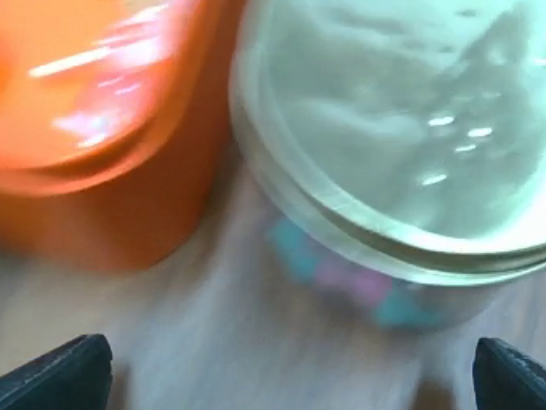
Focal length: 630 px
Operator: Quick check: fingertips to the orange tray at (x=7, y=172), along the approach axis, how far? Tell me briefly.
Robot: Around 1 cm forward.
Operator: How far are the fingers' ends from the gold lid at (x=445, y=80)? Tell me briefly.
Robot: 7 cm.
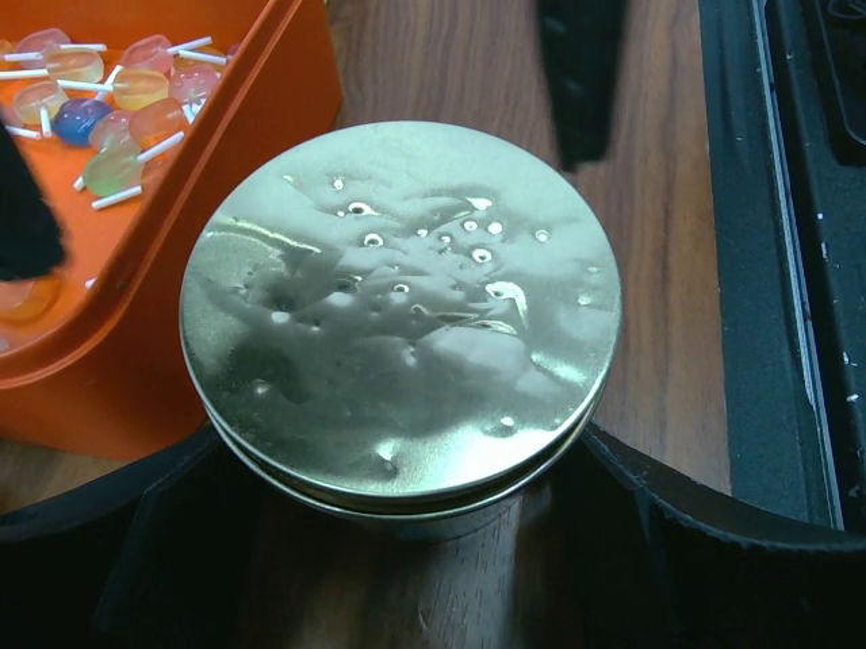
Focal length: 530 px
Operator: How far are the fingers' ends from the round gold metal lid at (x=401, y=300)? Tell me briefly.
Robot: 6 cm.
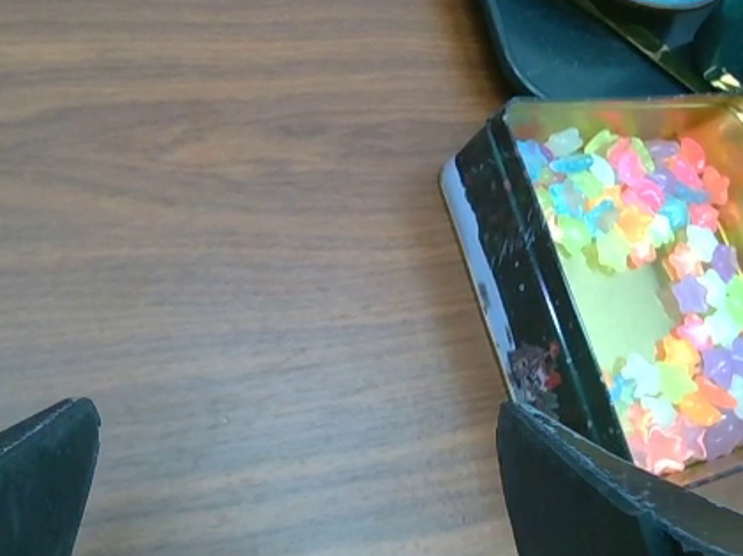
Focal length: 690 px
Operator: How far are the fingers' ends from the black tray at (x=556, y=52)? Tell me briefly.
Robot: 32 cm.
